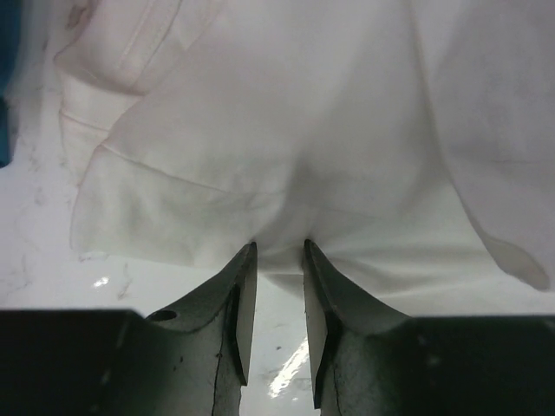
> Depth to the point at 184,157, please.
Options: 11.4 in | 5.9 in
5.9 in
> Let me know the depth of the point at 342,315.
Options: 5.3 in | 1.6 in | 9.8 in | 2.9 in
2.9 in
> Check which of the point at 243,335 and the point at 225,337 is farther from the camera.
Options: the point at 225,337 | the point at 243,335
the point at 243,335
> Measure how far the point at 184,206 and the point at 427,230 are from each other.
Options: 4.3 in | 2.0 in
4.3 in
> Which is closer: the point at 427,230, the point at 184,206?
Options: the point at 427,230 | the point at 184,206
the point at 427,230
> Could you work out the distance between the point at 479,193 and the point at 184,157?
Options: 4.8 in | 8.5 in | 15.2 in | 27.1 in
4.8 in
> Tell me the distance between the camera and the point at 479,193.
Options: 8.0 in | 5.0 in | 12.8 in
5.0 in
